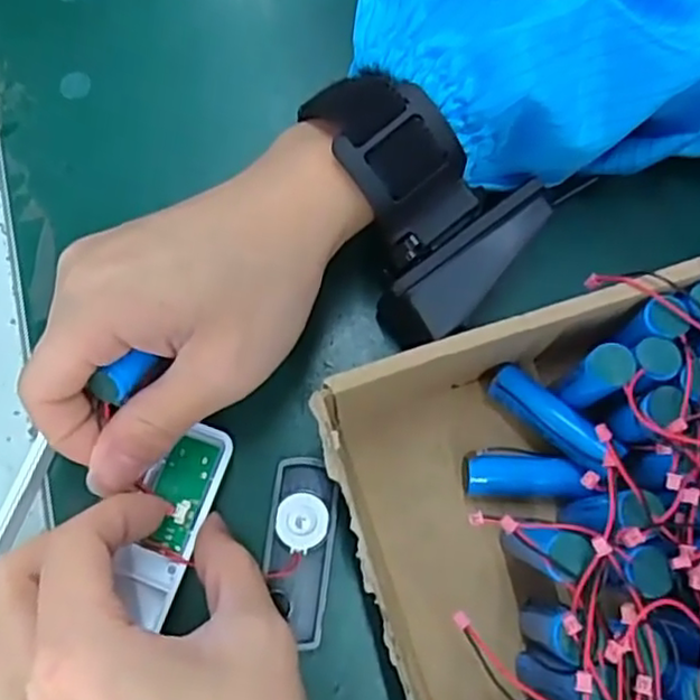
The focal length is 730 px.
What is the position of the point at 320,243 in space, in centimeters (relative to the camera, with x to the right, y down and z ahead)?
(-0.9, -3.4, 23.0)

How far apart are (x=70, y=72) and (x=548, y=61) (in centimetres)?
20.5

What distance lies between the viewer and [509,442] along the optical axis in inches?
10.60

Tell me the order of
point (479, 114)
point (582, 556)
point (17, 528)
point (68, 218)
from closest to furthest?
point (582, 556), point (479, 114), point (17, 528), point (68, 218)

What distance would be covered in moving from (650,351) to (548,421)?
0.042 m

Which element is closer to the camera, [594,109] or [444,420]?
[594,109]

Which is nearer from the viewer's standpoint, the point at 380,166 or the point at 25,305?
the point at 380,166

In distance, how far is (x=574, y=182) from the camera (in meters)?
0.280

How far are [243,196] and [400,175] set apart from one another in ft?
0.168

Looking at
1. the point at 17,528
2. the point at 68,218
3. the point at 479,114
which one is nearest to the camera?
the point at 479,114

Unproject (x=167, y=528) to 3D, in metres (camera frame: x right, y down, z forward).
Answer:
(-0.063, 0.061, 0.252)

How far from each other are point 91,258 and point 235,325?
4.7 centimetres

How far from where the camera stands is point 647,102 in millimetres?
233

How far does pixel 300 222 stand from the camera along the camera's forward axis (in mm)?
229

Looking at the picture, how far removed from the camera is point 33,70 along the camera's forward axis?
310 mm

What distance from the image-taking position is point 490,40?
225mm

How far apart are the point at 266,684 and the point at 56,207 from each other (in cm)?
20.4

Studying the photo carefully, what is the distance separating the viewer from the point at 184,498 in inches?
9.95

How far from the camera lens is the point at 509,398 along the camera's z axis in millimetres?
255

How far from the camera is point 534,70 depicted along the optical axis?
22.2cm

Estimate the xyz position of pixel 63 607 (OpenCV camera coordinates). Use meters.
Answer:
(-0.072, 0.065, 0.183)

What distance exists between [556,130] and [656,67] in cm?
3.4

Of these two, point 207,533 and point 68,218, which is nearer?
point 207,533
